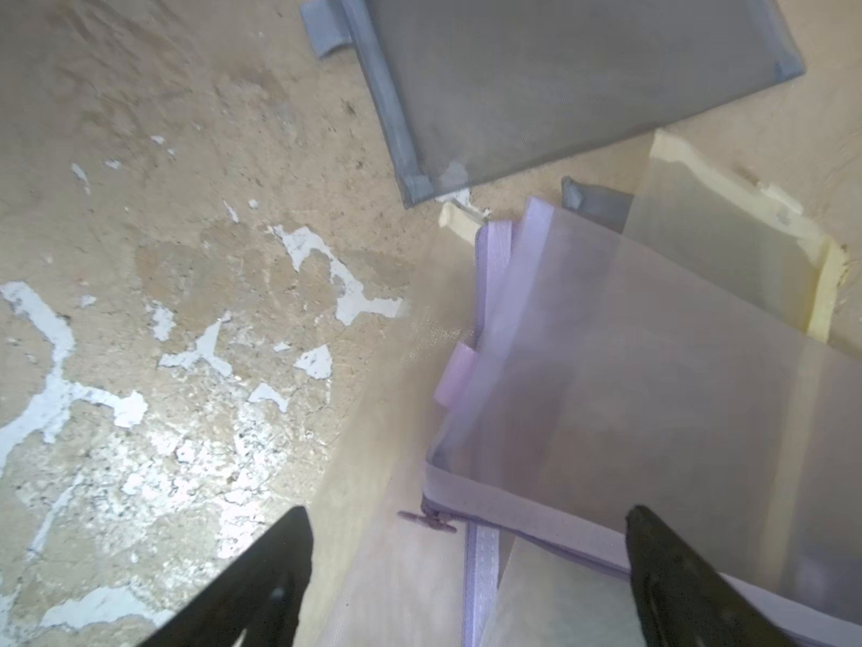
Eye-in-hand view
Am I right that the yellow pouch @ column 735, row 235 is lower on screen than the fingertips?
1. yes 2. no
2. no

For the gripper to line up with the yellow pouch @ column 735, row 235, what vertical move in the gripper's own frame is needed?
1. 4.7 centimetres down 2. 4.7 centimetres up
2. 4.7 centimetres up

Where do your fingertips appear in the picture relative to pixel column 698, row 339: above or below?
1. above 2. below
2. below

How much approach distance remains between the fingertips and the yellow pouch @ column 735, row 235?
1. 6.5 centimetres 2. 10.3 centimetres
2. 10.3 centimetres

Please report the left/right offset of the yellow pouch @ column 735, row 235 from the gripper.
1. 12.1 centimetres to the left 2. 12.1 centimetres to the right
2. 12.1 centimetres to the right

